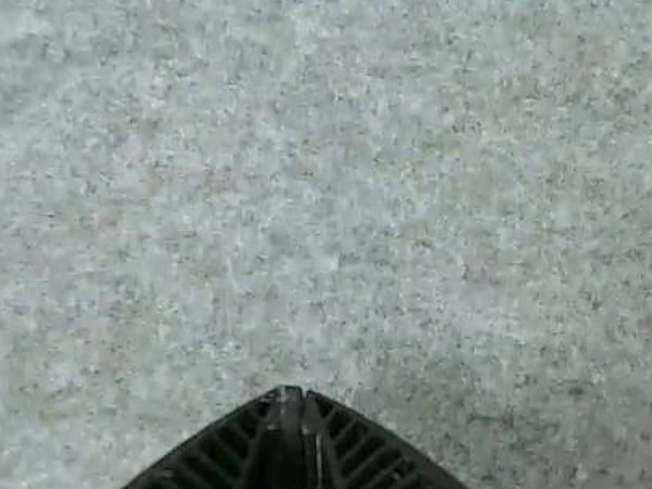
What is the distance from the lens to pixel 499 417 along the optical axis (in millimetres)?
153

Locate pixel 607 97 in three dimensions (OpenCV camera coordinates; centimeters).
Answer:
(6.9, -3.6, 18.3)

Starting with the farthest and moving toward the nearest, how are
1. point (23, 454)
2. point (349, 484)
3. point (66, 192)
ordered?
point (66, 192) → point (23, 454) → point (349, 484)

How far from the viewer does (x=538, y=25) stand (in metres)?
0.19

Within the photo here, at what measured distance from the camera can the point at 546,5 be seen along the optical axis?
0.636ft

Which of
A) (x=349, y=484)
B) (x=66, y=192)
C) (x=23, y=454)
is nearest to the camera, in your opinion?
(x=349, y=484)

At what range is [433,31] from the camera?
192 millimetres

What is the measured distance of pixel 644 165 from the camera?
176 mm

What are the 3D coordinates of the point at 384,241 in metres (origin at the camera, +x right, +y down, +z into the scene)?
(0.014, -0.001, 0.169)

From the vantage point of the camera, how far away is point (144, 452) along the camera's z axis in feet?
0.50

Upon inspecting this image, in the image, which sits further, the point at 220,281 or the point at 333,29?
the point at 333,29

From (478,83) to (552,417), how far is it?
84 mm

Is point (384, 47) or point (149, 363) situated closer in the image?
point (149, 363)

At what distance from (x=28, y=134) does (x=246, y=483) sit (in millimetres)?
117

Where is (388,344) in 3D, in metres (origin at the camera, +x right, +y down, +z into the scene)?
(0.014, 0.022, 0.160)

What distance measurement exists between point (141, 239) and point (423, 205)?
6.6 centimetres

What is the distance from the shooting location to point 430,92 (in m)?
0.18

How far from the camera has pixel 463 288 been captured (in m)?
0.17

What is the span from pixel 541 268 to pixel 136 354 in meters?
0.09

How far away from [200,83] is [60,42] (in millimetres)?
39

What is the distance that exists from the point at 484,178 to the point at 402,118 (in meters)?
0.03

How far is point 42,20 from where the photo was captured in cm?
19.6

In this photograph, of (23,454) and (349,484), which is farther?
(23,454)
